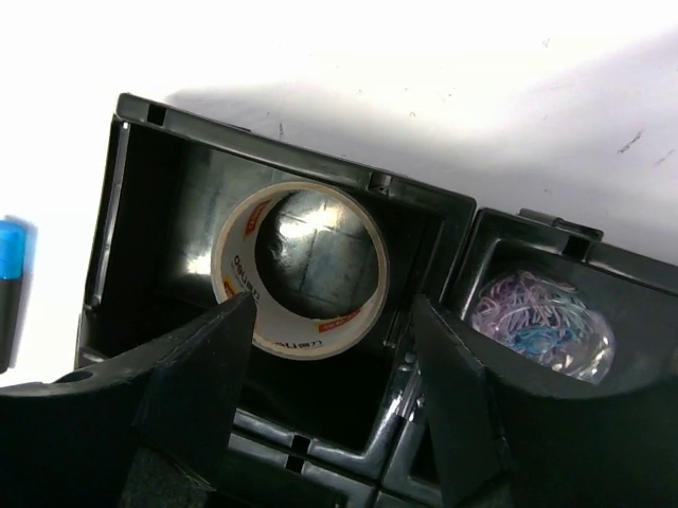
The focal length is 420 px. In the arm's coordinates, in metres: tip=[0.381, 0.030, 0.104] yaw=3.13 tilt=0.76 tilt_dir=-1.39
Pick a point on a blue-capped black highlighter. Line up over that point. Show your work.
Blue-capped black highlighter: pixel (13, 233)
Spot straight below the gripper: (365, 267)
Gap right in the picture ~ -0.220 m
Gap up in the picture ~ 0.016 m
Picture right, in the arm's axes = (cos(yaw), sin(yaw)) = (cos(3.13), sin(3.13)) = (-1.000, 0.012)
Picture up, in the arm's axes = (-sin(yaw), cos(yaw)) = (-0.012, -1.000)
Move = gap right * picture right + gap up * picture up = -0.220 * (-1.000, 0.012) + 0.016 * (-0.012, -1.000) = (0.220, -0.019) m
Goal = tip + move = (0.381, 0.030) + (0.220, -0.019) = (0.601, 0.011) m
Length of the move = sqrt(0.220**2 + (-0.019)**2) = 0.221 m
Lined up before moving (within 0.02 m)? 0.221 >= 0.02, so no
